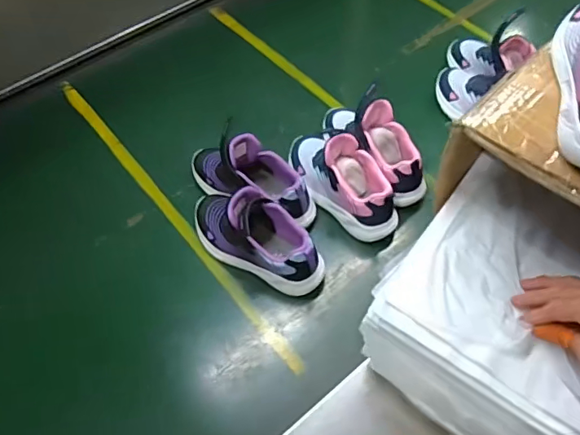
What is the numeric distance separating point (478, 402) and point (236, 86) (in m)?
0.869

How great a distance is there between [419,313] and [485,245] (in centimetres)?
10.4

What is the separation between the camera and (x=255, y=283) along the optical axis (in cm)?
68.9

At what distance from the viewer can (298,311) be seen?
67.6 centimetres

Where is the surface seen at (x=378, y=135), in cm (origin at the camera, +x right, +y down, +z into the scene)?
(13.0, -12.0, 73.6)

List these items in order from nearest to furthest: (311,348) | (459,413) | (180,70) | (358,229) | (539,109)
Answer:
(539,109), (459,413), (311,348), (358,229), (180,70)

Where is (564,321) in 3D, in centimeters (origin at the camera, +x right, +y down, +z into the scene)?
(23.7, 9.0, 43.2)

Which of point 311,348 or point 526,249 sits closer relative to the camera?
point 526,249

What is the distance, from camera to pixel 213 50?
1.079 m

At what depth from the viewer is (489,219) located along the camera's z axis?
0.525m

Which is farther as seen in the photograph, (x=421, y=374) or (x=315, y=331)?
(x=315, y=331)

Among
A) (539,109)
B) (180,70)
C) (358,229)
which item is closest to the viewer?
(539,109)

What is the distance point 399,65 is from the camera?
37.12 inches

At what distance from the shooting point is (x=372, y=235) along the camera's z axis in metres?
0.702

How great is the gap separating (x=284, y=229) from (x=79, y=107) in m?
0.483

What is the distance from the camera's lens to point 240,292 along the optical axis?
0.685m

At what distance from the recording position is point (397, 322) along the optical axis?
493mm

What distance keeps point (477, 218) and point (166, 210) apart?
1.477 feet

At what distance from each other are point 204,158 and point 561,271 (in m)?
0.508

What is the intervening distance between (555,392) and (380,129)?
420 mm

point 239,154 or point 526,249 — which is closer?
point 526,249

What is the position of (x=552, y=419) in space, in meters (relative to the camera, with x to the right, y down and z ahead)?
(0.227, 0.175, 0.432)

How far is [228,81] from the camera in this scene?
3.703 feet
